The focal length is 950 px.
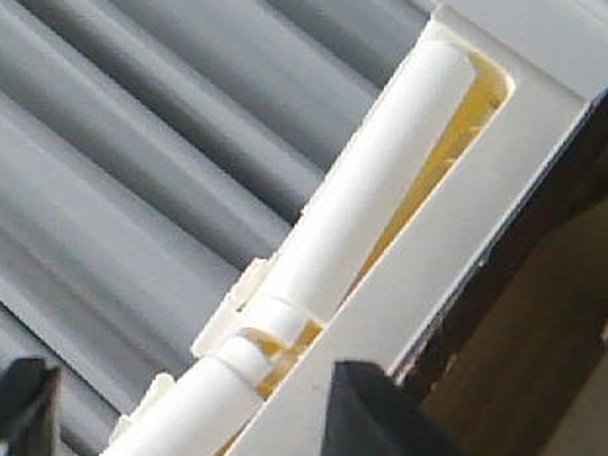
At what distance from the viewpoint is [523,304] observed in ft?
1.356

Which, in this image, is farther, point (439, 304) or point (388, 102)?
point (388, 102)

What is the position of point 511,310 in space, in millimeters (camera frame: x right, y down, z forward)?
(84, 33, 409)

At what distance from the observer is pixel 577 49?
0.995 metres

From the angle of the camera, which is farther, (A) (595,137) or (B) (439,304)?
(A) (595,137)

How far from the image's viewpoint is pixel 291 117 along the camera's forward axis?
0.942m

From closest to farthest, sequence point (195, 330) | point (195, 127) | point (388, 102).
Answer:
1. point (388, 102)
2. point (195, 330)
3. point (195, 127)

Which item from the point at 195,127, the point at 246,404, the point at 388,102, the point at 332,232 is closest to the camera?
the point at 246,404

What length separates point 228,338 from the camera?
35.0cm

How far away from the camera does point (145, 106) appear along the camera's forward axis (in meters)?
0.901

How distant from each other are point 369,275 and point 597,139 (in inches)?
4.23

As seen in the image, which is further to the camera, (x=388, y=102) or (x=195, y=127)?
(x=195, y=127)

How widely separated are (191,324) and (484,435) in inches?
17.91

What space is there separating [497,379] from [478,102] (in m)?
0.112

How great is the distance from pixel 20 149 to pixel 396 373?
0.580 m

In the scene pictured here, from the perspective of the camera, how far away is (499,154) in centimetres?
37.4

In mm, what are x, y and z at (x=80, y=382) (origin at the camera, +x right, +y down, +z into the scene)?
(-182, 127, 780)

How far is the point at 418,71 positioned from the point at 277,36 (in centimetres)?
57.5

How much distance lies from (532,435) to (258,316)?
135 mm

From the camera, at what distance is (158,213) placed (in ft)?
2.800

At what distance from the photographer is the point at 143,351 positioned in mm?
824

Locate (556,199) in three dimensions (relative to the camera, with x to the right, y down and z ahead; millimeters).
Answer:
(93, -11, 371)

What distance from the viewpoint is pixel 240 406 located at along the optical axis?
1.073 ft
